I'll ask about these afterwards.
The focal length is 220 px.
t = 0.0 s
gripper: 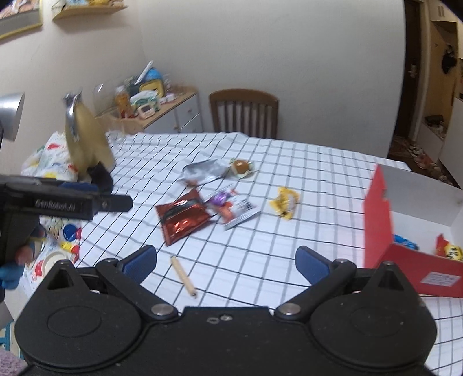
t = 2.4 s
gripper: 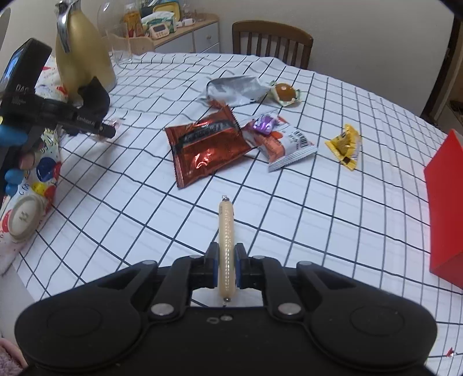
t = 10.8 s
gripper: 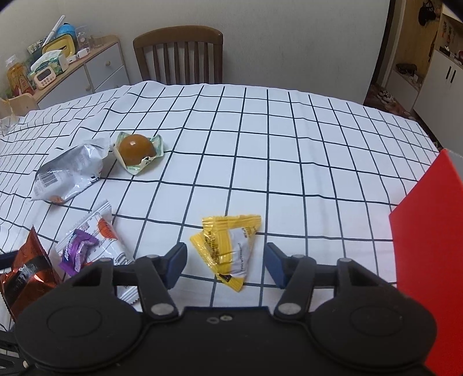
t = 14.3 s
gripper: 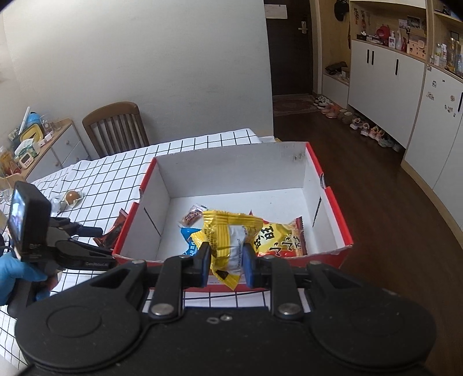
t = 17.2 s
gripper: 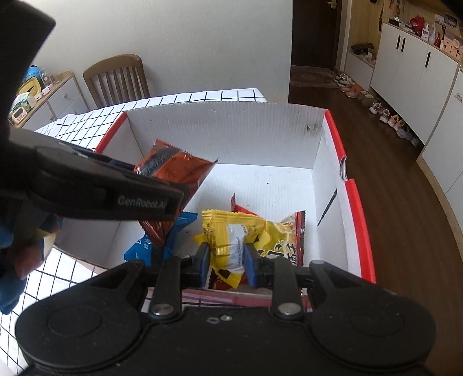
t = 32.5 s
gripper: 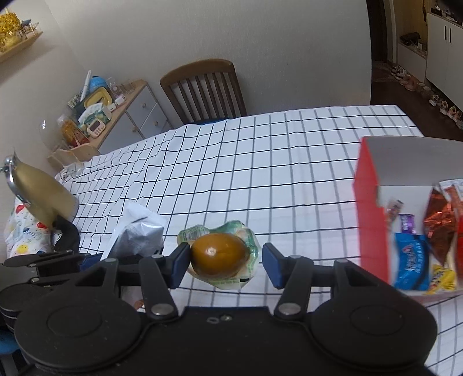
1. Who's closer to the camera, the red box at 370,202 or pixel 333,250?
The red box at 370,202.
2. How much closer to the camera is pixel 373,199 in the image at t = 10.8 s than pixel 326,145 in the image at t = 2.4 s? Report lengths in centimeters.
9.0 centimeters.
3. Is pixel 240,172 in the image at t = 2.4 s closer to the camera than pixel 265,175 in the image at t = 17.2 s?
Yes.
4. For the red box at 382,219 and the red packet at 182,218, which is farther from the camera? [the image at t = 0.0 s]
The red packet.
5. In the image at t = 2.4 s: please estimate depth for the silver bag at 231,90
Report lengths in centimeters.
~34.8 centimeters.
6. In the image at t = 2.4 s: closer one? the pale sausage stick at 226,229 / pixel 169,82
The pale sausage stick at 226,229.
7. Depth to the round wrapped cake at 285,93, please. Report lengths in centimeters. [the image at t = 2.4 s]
~34.6 centimeters.
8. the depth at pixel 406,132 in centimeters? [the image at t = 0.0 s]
~215.0 centimeters.
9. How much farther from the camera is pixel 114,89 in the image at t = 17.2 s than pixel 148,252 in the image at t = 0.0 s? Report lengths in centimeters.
92.6 centimeters.
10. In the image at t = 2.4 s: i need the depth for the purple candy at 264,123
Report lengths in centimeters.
~26.8 centimeters.
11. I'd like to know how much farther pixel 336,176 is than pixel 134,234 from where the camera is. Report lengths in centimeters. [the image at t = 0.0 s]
~9.2 centimeters.
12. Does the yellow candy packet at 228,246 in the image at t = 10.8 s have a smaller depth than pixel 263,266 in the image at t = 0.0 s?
Yes.
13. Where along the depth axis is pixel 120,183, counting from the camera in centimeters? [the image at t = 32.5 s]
~53.8 centimeters.
